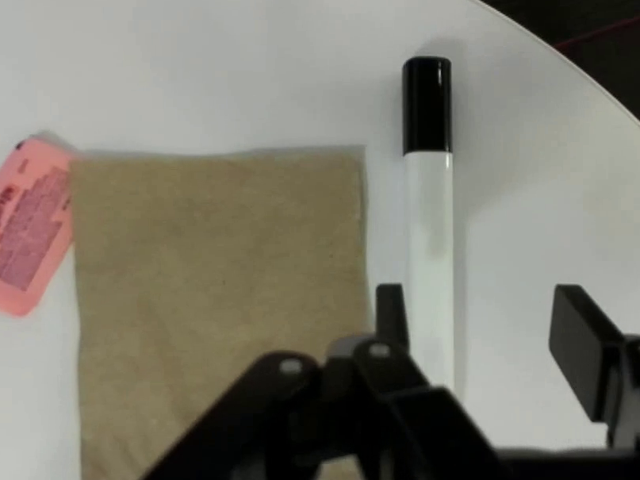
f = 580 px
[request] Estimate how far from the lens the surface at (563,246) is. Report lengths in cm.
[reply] About 22 cm from the camera.
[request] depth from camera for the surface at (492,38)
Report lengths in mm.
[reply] Approximately 226 mm.
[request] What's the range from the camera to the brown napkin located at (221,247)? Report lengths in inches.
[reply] Its depth is about 9 in.
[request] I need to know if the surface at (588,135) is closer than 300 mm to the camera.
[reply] Yes
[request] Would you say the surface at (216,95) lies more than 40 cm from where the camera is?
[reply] No
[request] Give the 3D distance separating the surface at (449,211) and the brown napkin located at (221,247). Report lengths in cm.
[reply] It comes to 9 cm.
